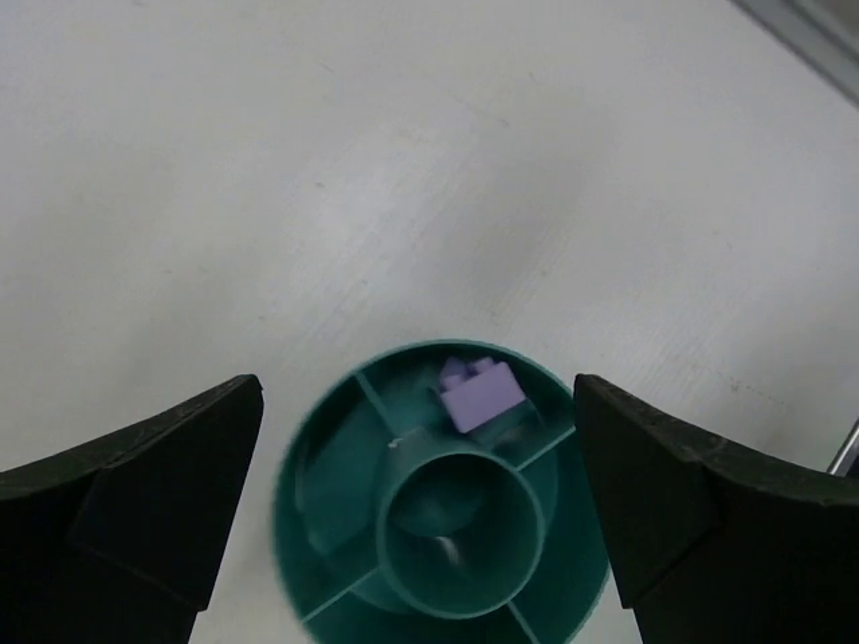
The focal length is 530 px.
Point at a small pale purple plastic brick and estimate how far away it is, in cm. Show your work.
Position in the image: (490, 392)
Edge pixels: (448, 411), (512, 375)
Apparent size = √((512 - 448)² + (411 - 375)²) = 73 px
Actual size ≈ 3.2 cm
Depth = focal length · actual size / apparent size = 530 · 3.2 / 73 = 23.2 cm
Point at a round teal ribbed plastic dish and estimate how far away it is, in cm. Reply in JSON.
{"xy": [424, 533], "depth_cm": 28.6}
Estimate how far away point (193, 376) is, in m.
0.302
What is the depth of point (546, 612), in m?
0.240
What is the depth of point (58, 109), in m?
0.303
